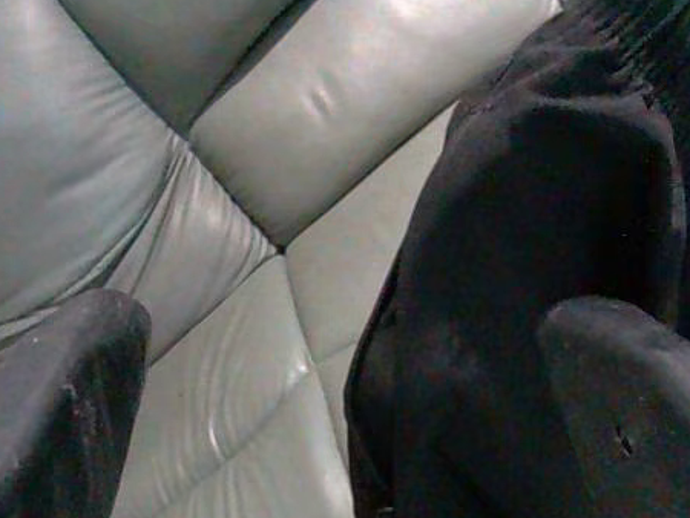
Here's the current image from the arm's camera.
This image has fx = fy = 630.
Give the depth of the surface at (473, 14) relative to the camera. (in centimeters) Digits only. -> 79.8
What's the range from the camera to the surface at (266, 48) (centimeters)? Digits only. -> 84.9
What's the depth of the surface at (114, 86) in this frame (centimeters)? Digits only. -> 83.2
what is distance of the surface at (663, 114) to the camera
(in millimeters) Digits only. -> 104
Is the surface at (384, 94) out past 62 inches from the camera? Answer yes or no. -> no
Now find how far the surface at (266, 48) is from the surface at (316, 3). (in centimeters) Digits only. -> 8.8
